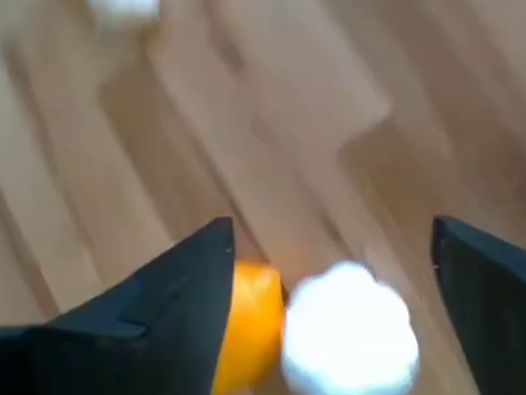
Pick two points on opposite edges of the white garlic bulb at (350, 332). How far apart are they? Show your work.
Physical size ≈ 4.9 cm
Edges: (284, 332), (413, 332)
Apparent size = 413 - 284 = 129 px
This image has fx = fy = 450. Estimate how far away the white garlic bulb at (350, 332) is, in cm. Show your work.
Depth = focal length × physical size / apparent size = 450 × 4.9 / 129 = 17.1 cm
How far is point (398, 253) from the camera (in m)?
0.198
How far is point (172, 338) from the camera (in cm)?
6.5
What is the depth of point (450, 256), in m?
0.095
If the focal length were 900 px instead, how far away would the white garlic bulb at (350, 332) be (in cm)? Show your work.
Depth = focal length × physical size / apparent size = 900 × 4.9 / 129 = 34.2 cm
